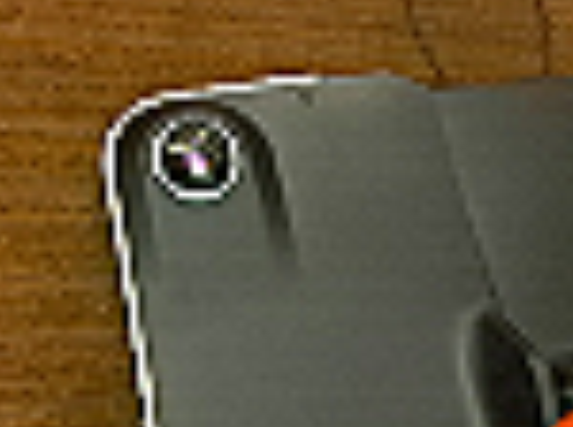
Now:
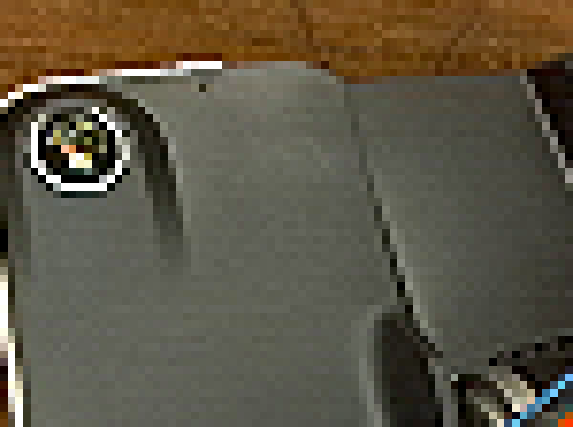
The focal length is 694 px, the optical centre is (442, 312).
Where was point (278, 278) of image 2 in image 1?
[380, 279]
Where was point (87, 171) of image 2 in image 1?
[207, 179]
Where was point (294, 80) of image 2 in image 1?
[384, 90]
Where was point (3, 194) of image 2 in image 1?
[131, 203]
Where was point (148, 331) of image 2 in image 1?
[264, 330]
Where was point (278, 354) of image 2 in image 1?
[383, 351]
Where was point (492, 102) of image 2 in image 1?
[569, 108]
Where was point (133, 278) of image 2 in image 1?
[248, 280]
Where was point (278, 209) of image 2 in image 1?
[378, 214]
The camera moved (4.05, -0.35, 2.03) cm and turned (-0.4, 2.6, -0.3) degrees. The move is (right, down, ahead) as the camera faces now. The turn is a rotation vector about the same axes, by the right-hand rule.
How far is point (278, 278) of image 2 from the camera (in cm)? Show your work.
Match in image 1: (380, 279)
Lens distortion: small
Without the rotation = (380, 279) rotated by (0.4, -2.6, 0.3) degrees = (348, 274)
Disparity in x = 348 - 278 = 70 px
Pixels from centre = 348 - 442 = -94 px
Depth = (focal length · move right - pixels from centre · move ahead) / disparity = (694 · 4.05 - (-94) · 2.03) / 70 = (2810.7 - (-190.82)) / 70 = 3001.52 / 70 = 42.9 cm
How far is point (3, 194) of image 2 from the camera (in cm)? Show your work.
Match in image 1: (131, 203)
Lens distortion: small
Without the rotation = (131, 203) rotated by (0.4, -2.6, 0.3) degrees = (93, 194)
Disparity in x = 93 - 3 = 90 px
Pixels from centre = 93 - 442 = -349 px
Depth = (focal length · move right - pixels from centre · move ahead) / disparity = (694 · 4.05 - (-349) · 2.03) / 90 = (2810.7 - (-708.47)) / 90 = 3519.17 / 90 = 39.1 cm
